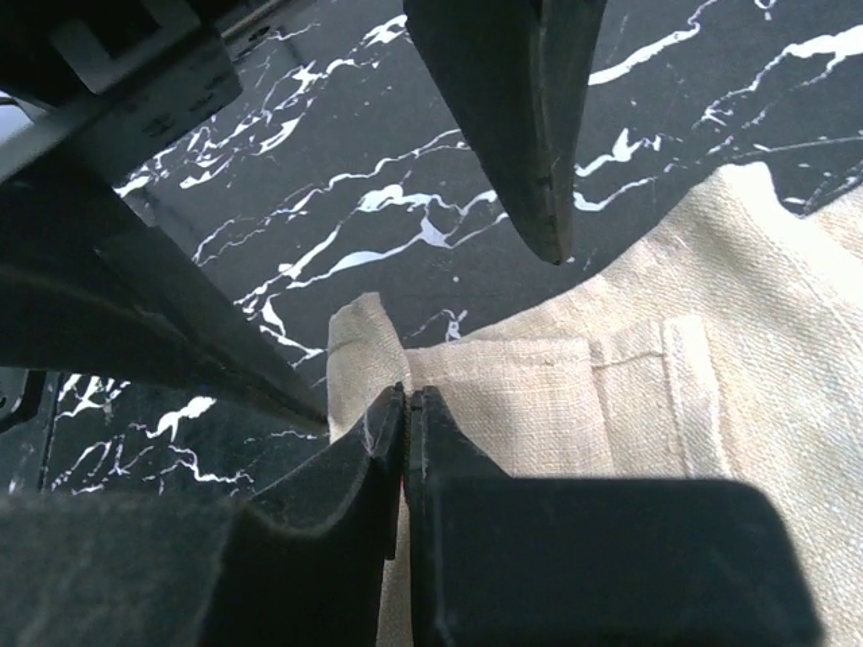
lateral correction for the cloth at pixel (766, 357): Right: 3.5 inches
